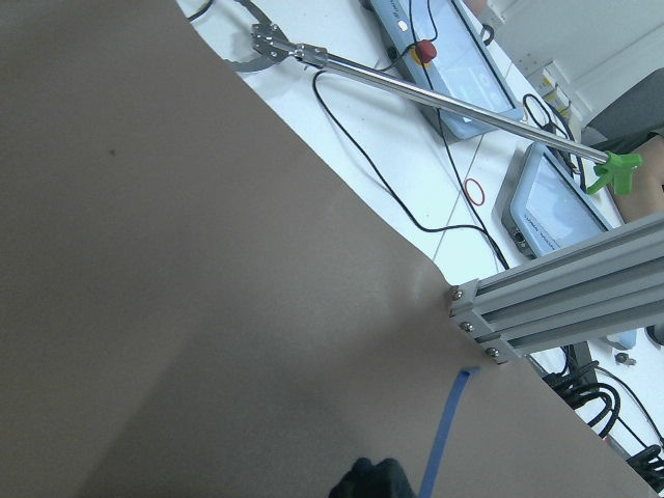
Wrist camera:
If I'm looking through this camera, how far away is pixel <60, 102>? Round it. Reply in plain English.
Around 0.26 m.
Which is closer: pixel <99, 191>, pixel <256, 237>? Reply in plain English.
Should be pixel <99, 191>.
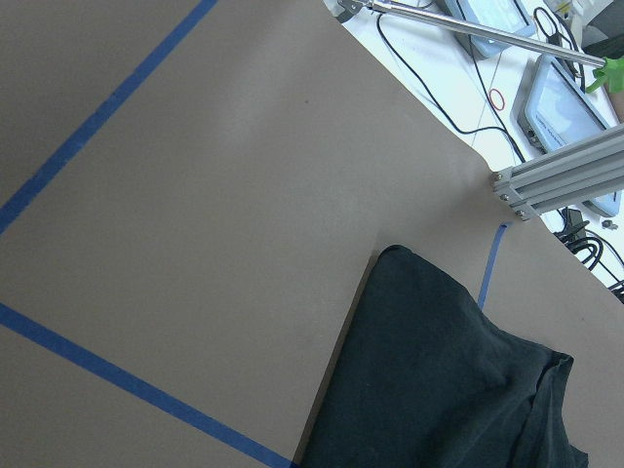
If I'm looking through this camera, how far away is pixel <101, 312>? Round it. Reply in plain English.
Around 0.29 m.
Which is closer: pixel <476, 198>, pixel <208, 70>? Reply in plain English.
Should be pixel <208, 70>.
